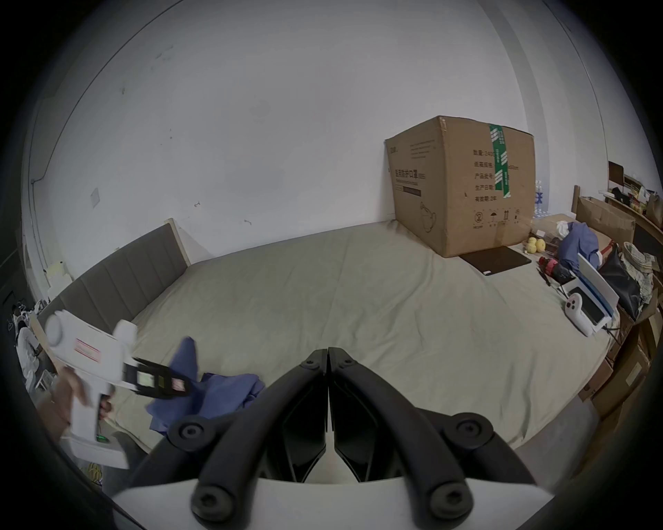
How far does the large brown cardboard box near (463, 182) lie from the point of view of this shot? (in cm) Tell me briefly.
Depth: 52.2cm.
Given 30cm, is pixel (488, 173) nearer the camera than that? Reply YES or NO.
NO
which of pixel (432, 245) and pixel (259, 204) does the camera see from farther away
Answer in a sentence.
It would be pixel (259, 204).
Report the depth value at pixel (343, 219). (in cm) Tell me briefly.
118.8cm from the camera.
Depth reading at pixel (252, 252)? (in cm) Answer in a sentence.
It's about 112.6cm away.
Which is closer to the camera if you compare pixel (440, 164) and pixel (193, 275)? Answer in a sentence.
The nearer one is pixel (440, 164).
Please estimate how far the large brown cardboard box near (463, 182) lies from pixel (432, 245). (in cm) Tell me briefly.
Somewhere around 29.6cm.
